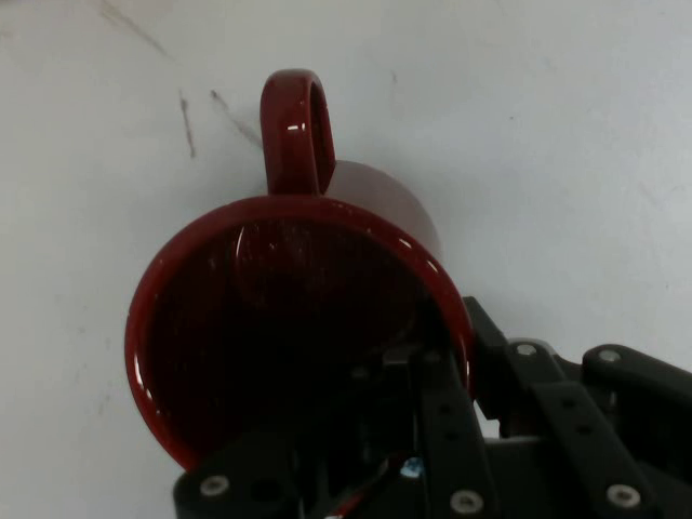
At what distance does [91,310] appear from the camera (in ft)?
1.045

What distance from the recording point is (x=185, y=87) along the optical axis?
294mm

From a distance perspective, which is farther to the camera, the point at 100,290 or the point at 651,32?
the point at 100,290

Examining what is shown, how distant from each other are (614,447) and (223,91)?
0.767 feet

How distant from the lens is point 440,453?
0.348 ft

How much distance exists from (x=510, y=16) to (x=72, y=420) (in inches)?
10.84

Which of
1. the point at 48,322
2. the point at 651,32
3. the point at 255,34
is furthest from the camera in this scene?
the point at 48,322

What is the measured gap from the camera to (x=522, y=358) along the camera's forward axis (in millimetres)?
149

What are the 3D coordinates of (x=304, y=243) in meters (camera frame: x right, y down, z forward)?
(-0.015, -0.005, 0.232)

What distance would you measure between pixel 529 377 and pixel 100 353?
24.2cm

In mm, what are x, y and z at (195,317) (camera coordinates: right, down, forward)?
(-48, 19, 209)

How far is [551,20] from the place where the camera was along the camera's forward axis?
256mm

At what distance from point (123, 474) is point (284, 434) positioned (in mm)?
236

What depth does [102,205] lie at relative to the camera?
12.22 inches

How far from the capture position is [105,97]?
11.94 inches

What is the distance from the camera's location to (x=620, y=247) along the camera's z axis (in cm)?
26.2

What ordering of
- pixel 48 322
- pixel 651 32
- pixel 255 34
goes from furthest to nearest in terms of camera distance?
pixel 48 322 > pixel 255 34 > pixel 651 32

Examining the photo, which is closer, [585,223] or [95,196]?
[585,223]

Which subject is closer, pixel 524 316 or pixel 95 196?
pixel 524 316

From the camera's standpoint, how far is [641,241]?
260 millimetres

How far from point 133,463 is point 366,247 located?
180mm

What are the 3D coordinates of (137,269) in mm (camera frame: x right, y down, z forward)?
(-99, 5, 311)
